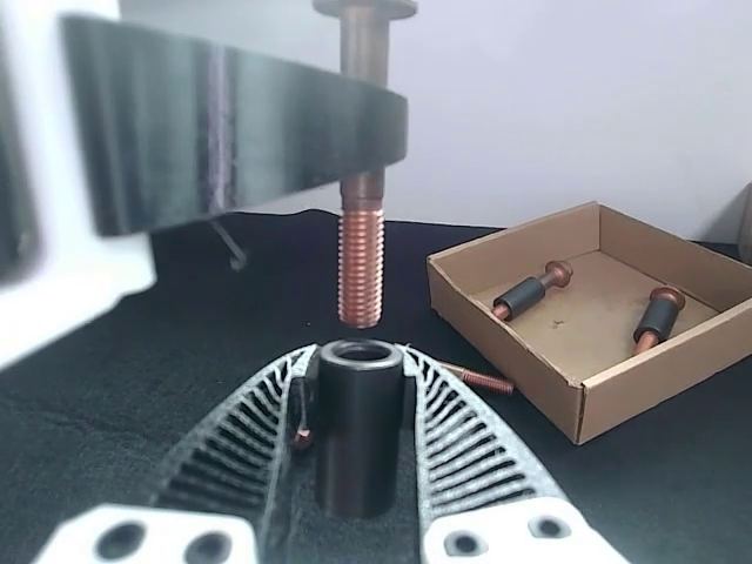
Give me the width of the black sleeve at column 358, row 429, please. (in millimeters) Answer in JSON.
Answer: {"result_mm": 19}
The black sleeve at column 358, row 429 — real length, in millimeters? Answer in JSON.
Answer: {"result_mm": 40}
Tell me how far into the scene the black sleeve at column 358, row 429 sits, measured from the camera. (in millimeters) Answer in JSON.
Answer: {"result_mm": 119}
